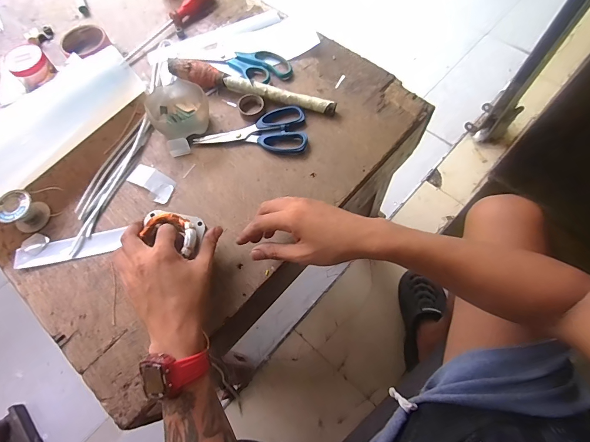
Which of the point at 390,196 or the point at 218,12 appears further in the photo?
the point at 390,196

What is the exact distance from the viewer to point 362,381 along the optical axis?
32.98 inches

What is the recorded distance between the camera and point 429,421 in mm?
450

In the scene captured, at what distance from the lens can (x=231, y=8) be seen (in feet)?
2.236

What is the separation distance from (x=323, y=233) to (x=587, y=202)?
0.484 meters

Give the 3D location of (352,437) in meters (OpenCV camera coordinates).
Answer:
(0.100, 0.380, 0.587)

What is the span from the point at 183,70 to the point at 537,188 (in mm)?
649

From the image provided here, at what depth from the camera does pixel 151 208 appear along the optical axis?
0.502m

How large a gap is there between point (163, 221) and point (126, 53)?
0.421 m

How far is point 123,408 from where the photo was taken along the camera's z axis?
0.395 m

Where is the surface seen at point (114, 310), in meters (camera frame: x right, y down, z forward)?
(-0.241, 0.119, 0.442)

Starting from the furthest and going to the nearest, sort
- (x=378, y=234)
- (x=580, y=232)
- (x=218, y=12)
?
(x=218, y=12) > (x=580, y=232) > (x=378, y=234)

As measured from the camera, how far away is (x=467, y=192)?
103.5 cm

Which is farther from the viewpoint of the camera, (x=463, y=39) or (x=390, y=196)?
(x=463, y=39)

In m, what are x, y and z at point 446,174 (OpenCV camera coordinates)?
(0.473, -0.145, 1.067)

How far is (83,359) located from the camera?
1.372 ft

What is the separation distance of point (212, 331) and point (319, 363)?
20.78 inches

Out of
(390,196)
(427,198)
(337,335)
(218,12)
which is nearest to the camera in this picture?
(218,12)

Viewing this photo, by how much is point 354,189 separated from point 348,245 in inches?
6.38

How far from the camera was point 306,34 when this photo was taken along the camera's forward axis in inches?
24.17

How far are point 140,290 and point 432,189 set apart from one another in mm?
921

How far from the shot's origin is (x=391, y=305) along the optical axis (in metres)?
0.886

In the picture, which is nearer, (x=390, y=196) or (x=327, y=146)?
(x=327, y=146)
